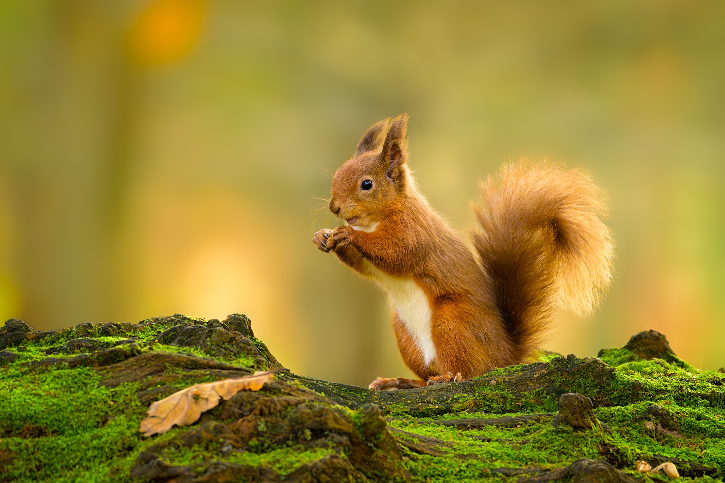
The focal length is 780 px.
Seen from the camera, the red squirrel at (456, 277) lies at a depth of 54cm.
Point (469, 290) appears at a camera distance of 54cm.
Along the camera's viewing axis, point (190, 333) is 35cm out.
